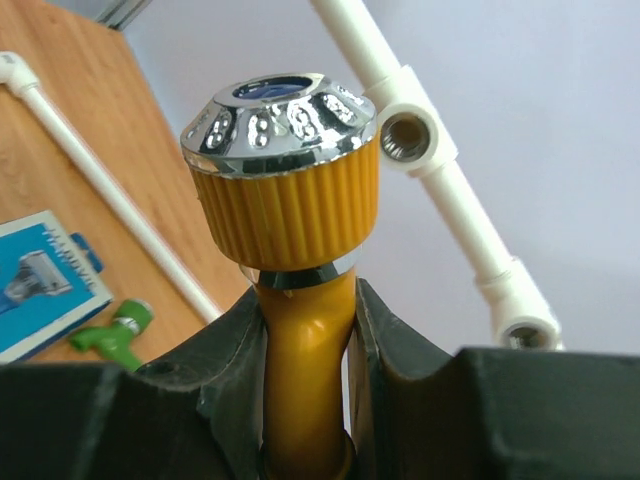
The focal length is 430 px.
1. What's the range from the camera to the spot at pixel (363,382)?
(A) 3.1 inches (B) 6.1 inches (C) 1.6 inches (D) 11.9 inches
A
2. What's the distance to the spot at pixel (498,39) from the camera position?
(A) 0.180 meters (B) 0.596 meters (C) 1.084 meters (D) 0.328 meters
B
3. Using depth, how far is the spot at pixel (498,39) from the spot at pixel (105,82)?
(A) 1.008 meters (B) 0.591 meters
B
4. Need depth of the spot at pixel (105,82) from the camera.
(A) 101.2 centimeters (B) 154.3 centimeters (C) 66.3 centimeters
C
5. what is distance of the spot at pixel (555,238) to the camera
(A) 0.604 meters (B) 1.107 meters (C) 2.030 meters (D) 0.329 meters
A
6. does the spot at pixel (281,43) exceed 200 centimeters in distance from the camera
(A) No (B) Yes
A
